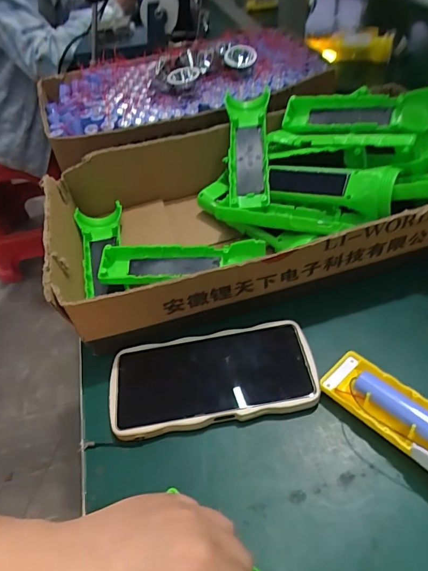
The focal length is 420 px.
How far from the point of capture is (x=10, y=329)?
1414 millimetres

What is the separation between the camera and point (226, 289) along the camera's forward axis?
1.199ft

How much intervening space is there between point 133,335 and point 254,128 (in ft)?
0.906

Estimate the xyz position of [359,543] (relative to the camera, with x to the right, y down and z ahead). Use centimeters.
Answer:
(9.4, 16.7, 27.2)

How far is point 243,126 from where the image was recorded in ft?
1.591

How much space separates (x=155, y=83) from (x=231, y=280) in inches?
14.67

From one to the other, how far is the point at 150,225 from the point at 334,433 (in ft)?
1.123

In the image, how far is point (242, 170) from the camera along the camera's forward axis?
47.4 centimetres

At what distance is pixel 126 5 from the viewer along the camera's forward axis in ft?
3.303

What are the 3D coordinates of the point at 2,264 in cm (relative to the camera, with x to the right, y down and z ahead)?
(-77.6, -7.7, 154.6)

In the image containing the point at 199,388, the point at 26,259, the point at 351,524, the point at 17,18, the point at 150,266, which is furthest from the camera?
the point at 26,259

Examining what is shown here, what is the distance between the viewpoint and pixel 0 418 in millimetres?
1233

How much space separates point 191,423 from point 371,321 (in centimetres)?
18.7

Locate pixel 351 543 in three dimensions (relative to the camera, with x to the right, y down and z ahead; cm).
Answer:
(8.9, 16.7, 27.3)

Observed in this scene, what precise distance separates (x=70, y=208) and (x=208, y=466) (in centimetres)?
32.5

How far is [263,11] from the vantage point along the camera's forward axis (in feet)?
3.086

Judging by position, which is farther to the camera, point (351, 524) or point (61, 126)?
point (61, 126)

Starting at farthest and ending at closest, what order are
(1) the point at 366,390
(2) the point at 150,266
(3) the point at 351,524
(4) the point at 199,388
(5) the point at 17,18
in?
(5) the point at 17,18 > (2) the point at 150,266 > (4) the point at 199,388 > (1) the point at 366,390 > (3) the point at 351,524

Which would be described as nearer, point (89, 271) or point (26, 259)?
point (89, 271)

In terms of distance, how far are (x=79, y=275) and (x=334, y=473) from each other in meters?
0.288

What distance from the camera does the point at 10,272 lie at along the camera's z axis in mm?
1567

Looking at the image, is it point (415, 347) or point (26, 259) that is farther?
point (26, 259)

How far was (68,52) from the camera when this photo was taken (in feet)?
2.823
